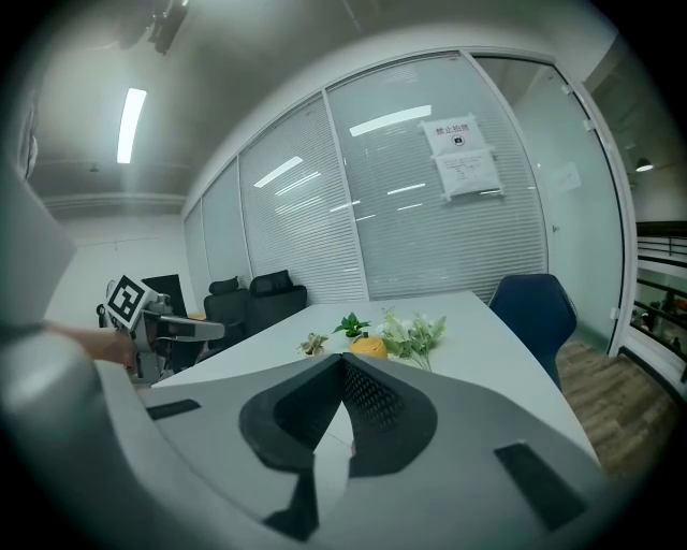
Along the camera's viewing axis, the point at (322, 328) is 71 cm out.
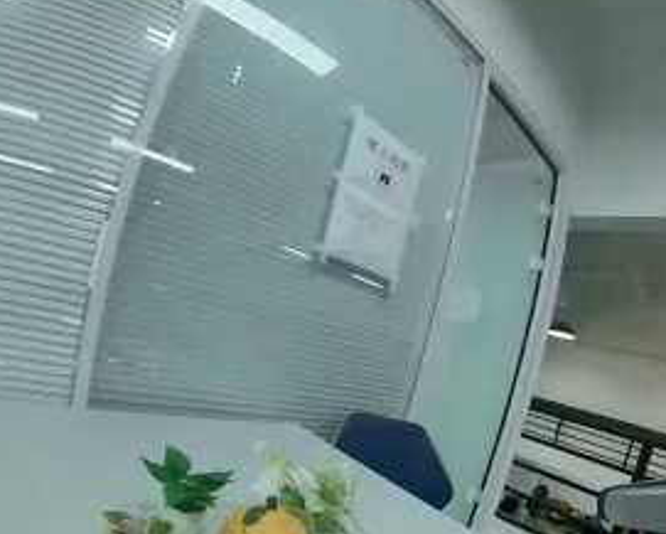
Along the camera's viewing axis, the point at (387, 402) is 128 cm out.
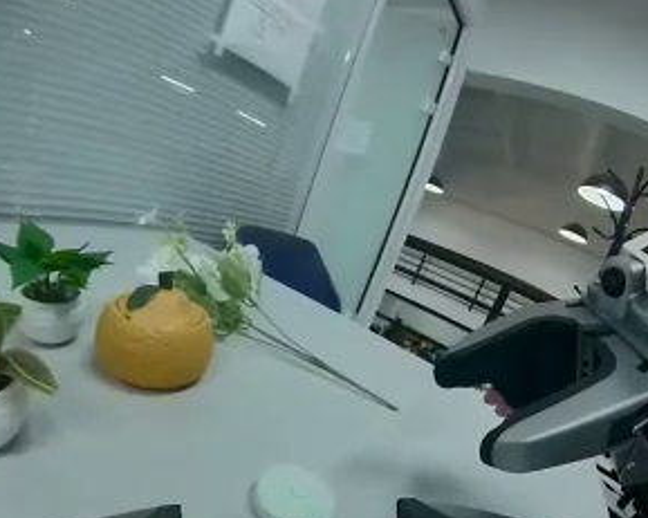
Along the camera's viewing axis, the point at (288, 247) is 105 cm out.
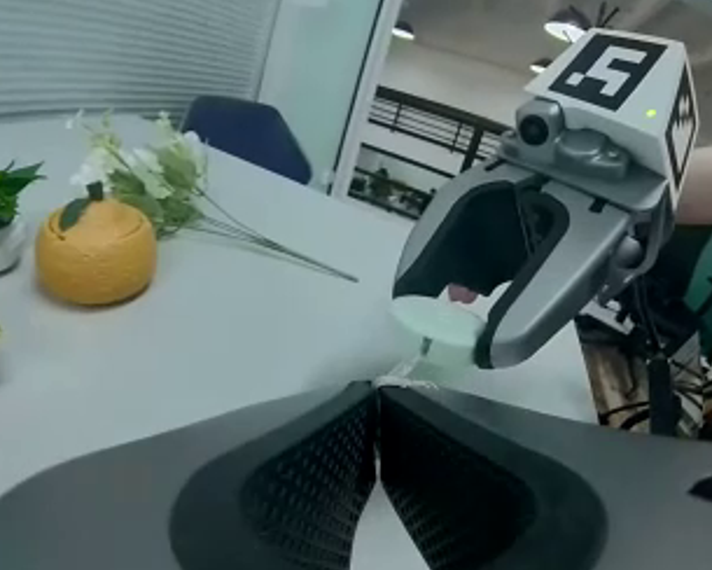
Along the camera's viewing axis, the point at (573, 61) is 16 cm out.
